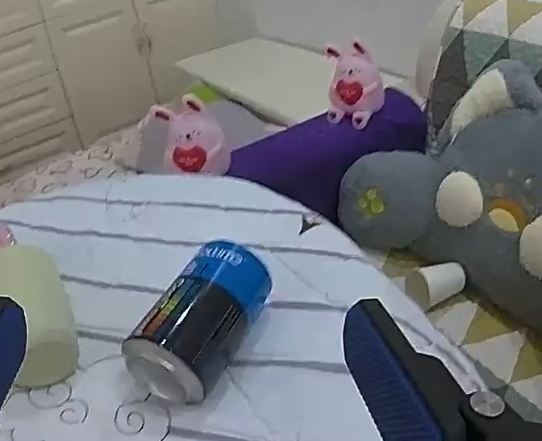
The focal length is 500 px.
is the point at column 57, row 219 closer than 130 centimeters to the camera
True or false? true
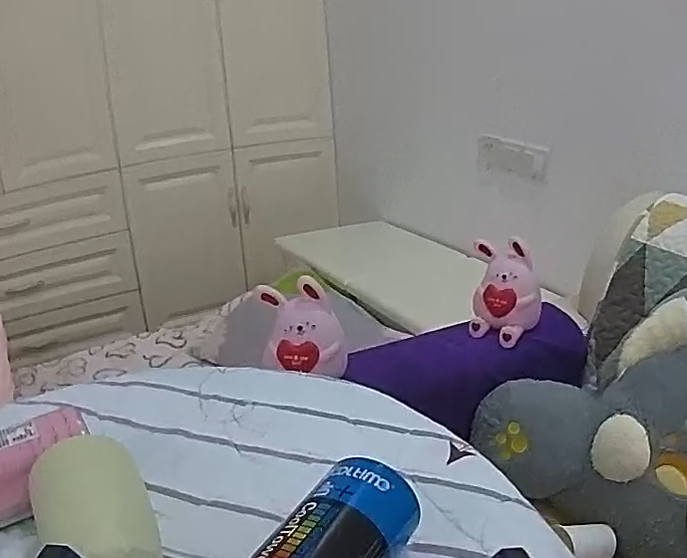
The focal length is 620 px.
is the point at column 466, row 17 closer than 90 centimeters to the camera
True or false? false
